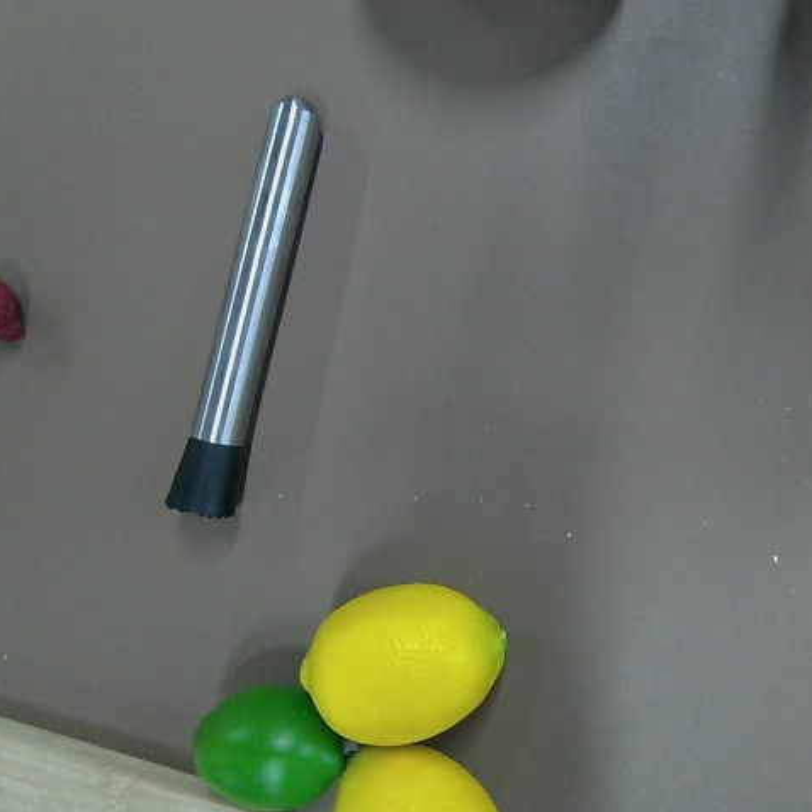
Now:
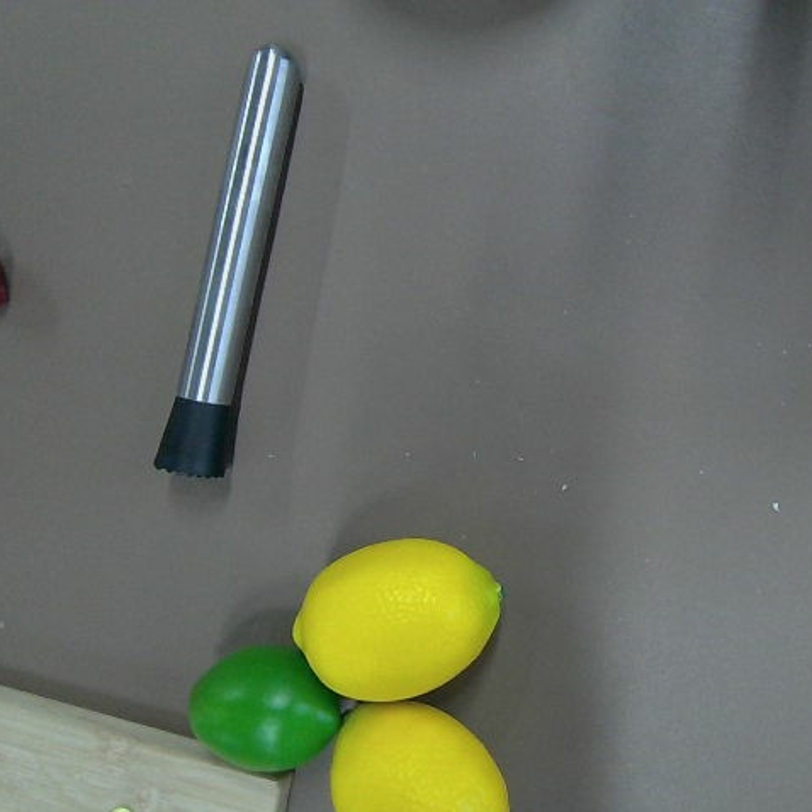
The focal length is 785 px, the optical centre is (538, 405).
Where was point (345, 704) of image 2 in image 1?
[349, 746]
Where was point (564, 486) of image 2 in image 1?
[569, 534]
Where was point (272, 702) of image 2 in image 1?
[277, 743]
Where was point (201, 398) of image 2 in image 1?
[214, 439]
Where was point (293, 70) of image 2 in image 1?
[314, 121]
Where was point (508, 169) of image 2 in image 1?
[522, 222]
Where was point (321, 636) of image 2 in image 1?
[329, 680]
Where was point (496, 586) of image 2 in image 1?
[501, 634]
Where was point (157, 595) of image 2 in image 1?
[163, 631]
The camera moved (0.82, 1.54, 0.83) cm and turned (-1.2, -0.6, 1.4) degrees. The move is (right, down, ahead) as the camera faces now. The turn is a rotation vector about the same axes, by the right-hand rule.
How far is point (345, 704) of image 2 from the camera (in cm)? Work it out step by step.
Same point in image 1: (349, 746)
Lens distortion: small
With the camera's turn undone = (349, 746) rotated by (1.2, 0.6, -1.4) degrees = (367, 730)
Shift in y = 730 - 704 = 26 px
Pixels from centre = 730 - 405 = 325 px
Depth = (focal length * move down - pixels from centre * move ahead) / shift = (785 * 1.54 - 325 * 0.83) / 26 = (1208.9 - 269.75) / 26 = 939.15 / 26 = 36.1 cm
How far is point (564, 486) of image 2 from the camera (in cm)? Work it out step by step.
Same point in image 1: (569, 534)
Lens distortion: small
With the camera's turn undone = (569, 534) rotated by (1.2, 0.6, -1.4) degrees = (580, 516)
Shift in y = 516 - 486 = 30 px
Pixels from centre = 516 - 405 = 111 px
Depth = (focal length * move down - pixels from centre * move ahead) / shift = (785 * 1.54 - 111 * 0.83) / 30 = (1208.9 - 92.13) / 30 = 1116.77 / 30 = 37.2 cm
